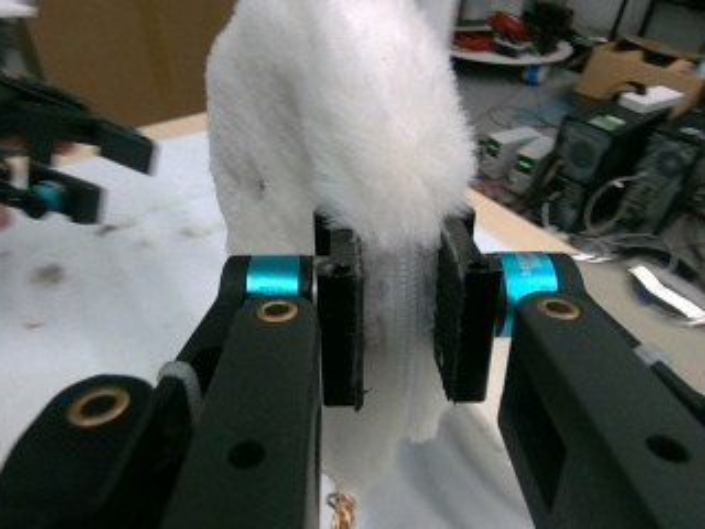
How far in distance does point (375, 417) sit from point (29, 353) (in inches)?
11.44

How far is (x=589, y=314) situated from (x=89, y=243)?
42.1 cm

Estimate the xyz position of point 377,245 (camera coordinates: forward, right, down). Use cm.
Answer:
(10.1, 0.5, -0.4)

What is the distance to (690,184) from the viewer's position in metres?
1.474

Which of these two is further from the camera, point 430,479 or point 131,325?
point 131,325

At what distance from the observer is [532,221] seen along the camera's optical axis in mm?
1530

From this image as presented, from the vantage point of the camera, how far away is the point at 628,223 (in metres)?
1.564

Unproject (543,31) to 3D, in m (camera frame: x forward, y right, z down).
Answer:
(2.713, 1.086, -1.326)

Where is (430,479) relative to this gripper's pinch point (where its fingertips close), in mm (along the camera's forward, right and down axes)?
(150, 34, 112)

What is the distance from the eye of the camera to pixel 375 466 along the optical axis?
13.6cm

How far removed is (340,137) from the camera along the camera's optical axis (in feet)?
0.329

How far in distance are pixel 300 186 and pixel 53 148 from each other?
26.2cm

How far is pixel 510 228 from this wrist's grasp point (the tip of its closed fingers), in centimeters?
37.3

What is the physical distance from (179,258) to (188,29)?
5.175 ft

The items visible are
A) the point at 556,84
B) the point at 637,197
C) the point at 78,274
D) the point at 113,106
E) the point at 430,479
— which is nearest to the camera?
the point at 430,479

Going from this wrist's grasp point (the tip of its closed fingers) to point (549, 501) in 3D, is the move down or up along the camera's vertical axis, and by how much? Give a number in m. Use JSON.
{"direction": "down", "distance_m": 0.027}

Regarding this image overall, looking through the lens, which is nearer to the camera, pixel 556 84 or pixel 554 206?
pixel 554 206

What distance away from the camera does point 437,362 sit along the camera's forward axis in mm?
112

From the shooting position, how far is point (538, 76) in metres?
2.556

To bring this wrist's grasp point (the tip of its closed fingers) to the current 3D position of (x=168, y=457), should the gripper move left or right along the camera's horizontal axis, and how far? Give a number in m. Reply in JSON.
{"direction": "left", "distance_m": 0.032}

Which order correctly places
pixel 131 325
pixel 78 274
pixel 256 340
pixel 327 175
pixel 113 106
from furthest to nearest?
pixel 113 106
pixel 78 274
pixel 131 325
pixel 327 175
pixel 256 340

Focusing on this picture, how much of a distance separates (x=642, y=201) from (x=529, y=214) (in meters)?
0.352

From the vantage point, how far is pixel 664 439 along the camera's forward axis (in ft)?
0.169

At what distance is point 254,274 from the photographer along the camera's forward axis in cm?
8.9

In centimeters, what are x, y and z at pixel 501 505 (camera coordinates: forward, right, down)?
(24.1, 7.5, 12.2)

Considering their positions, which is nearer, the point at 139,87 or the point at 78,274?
the point at 78,274

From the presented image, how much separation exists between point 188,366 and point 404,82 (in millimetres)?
71
